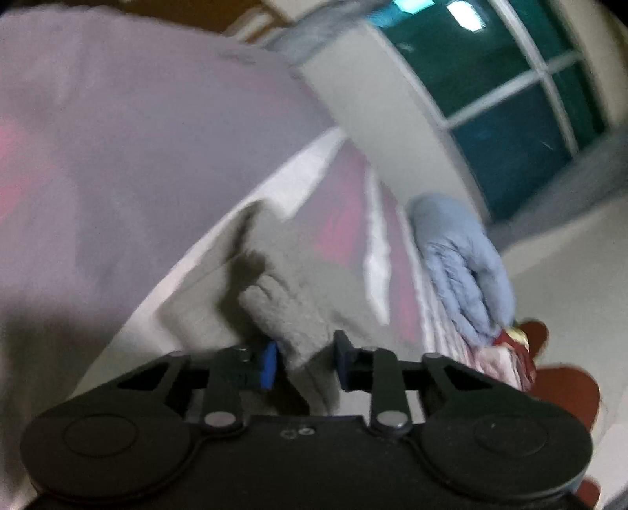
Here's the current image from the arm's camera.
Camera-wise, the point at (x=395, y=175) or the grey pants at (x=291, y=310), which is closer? grey pants at (x=291, y=310)
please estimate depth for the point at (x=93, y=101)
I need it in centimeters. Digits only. 14.6
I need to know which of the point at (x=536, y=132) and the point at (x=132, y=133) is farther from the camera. point at (x=536, y=132)
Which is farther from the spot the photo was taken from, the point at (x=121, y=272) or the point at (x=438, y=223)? point at (x=438, y=223)
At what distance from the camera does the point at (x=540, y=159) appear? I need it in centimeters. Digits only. 140.3
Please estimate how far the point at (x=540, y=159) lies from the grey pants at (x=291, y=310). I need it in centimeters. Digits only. 213.7
